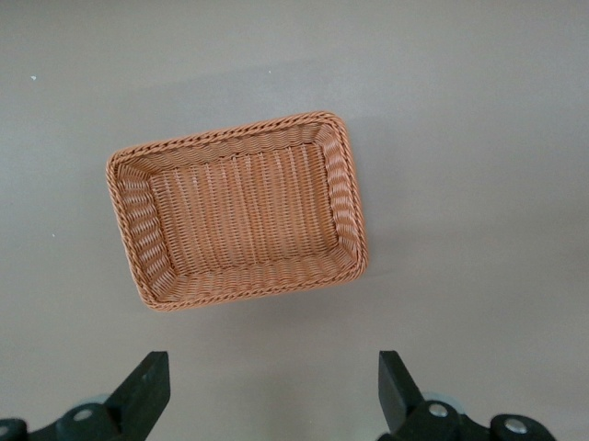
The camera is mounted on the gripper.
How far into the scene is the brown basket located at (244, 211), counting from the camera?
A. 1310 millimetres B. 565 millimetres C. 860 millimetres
B
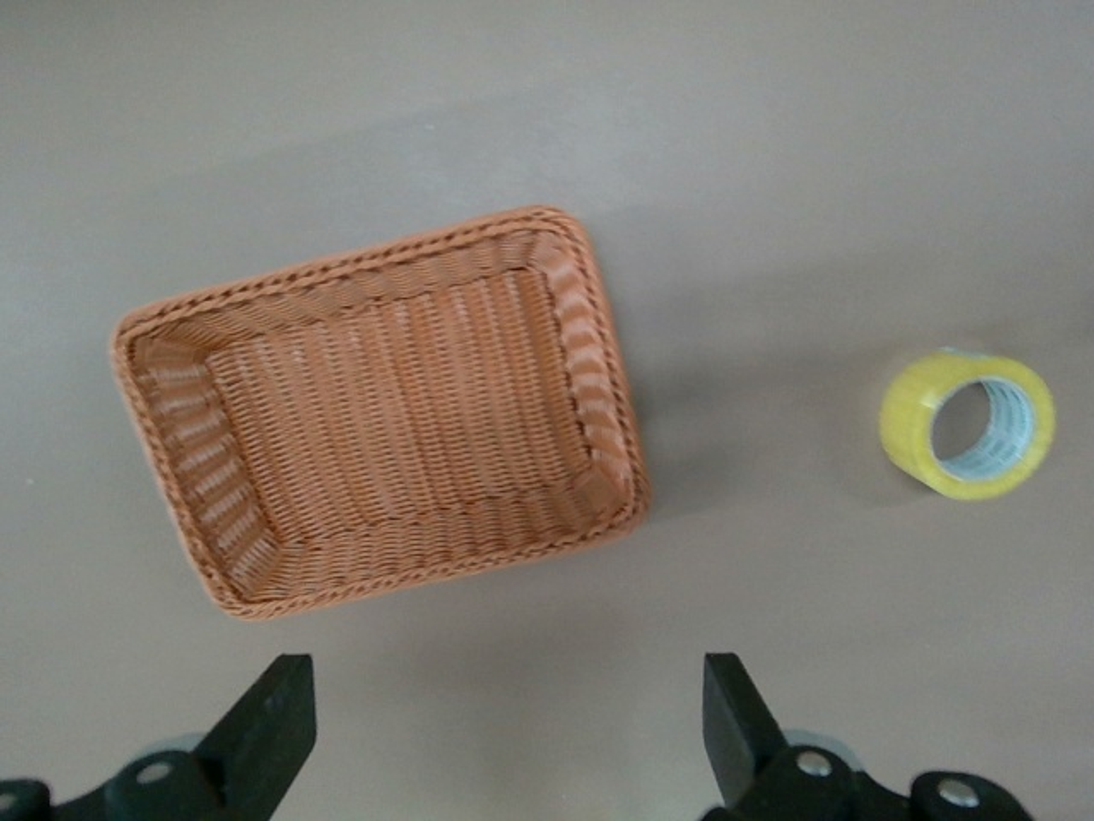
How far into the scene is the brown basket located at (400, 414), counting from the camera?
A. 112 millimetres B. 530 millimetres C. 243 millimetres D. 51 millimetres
B
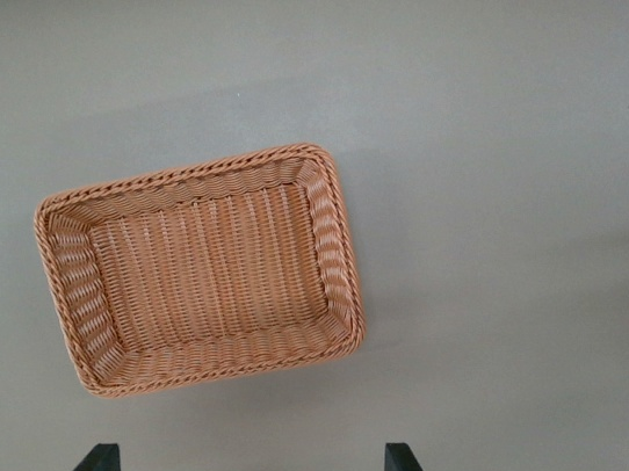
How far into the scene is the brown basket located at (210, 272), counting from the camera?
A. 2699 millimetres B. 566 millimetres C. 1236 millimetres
B
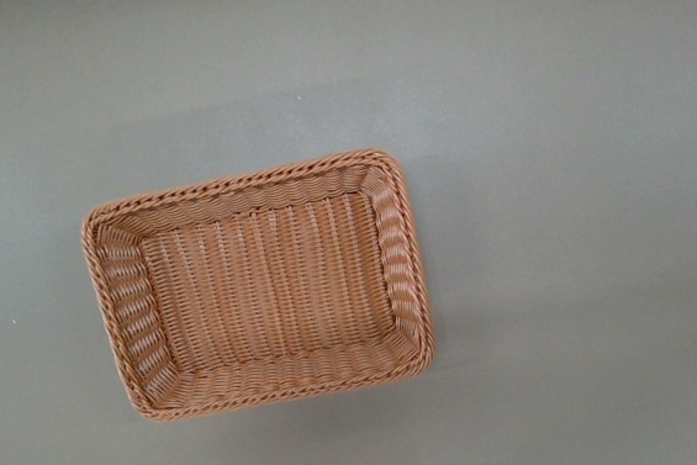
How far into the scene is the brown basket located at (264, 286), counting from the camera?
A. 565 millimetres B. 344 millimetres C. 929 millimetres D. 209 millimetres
A
